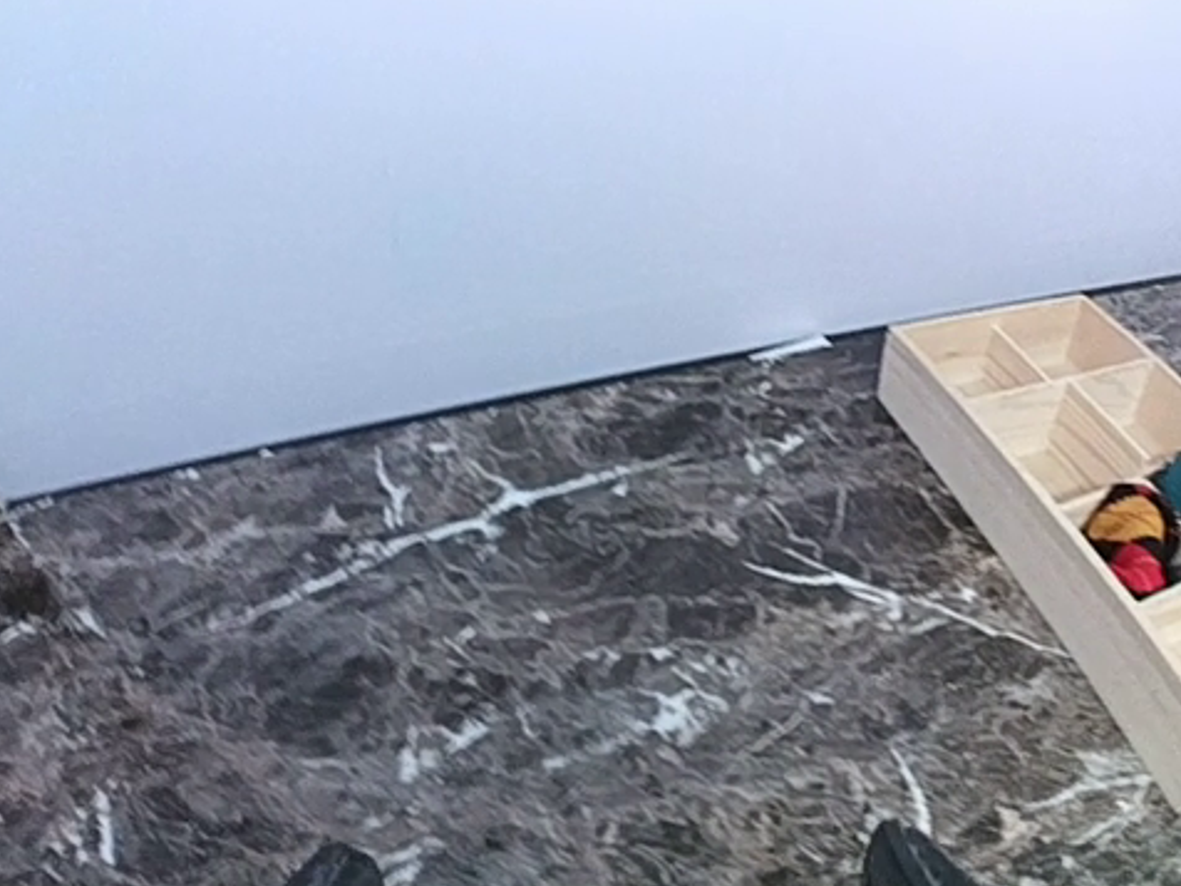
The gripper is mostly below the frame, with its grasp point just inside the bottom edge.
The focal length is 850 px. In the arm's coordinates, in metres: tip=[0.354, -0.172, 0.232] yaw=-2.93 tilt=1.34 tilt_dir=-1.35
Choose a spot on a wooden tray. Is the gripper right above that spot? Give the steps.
Wooden tray: pixel (1035, 403)
Going straight down, the gripper lands: below the picture
Gap right in the picture ≈ 0.234 m
Gap up in the picture ≈ 0.321 m
Picture right, in the arm's axes = (cos(yaw), sin(yaw)) = (cos(-2.93), sin(-2.93)) = (-0.978, -0.210)
Picture up, in the arm's axes = (-sin(yaw), cos(yaw)) = (0.210, -0.978)
Move = gap right · picture right + gap up · picture up = 0.234 · (-0.978, -0.210) + 0.321 · (0.210, -0.978) = (-0.161, -0.363) m
New position = tip + move = (0.354, -0.172) + (-0.161, -0.363) = (0.193, -0.535) m
Distance to move = √((-0.161)² + (-0.363)²) = 0.397 m
Lined up (within 0.02 m)? 0.397 ≥ 0.02, so no
